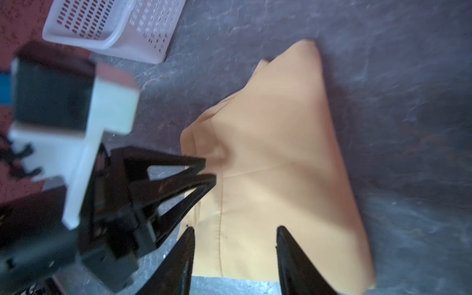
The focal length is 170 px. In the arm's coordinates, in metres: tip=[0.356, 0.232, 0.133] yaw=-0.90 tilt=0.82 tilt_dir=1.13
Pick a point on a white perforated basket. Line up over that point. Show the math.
White perforated basket: at (126, 29)
Spot straight below the gripper: (269, 218)
Gap right in the image ≈ -0.186 m
Gap up in the image ≈ 0.242 m
Image right, in the arm's axes = (cos(yaw), sin(yaw)) = (cos(-0.90), sin(-0.90)) = (0.622, -0.783)
Image up, in the arm's axes = (-sin(yaw), cos(yaw)) = (0.783, 0.622)
Move = gap right · image right + gap up · image up = -0.186 · (0.622, -0.783) + 0.242 · (0.783, 0.622) = (0.074, 0.296) m
New position = tip + move = (0.356, 0.232) + (0.074, 0.296) = (0.430, 0.528) m
Distance to move = √(0.074² + 0.296²) = 0.305 m
Lined up before the move (within 0.02 m)? 0.305 ≥ 0.02, so no
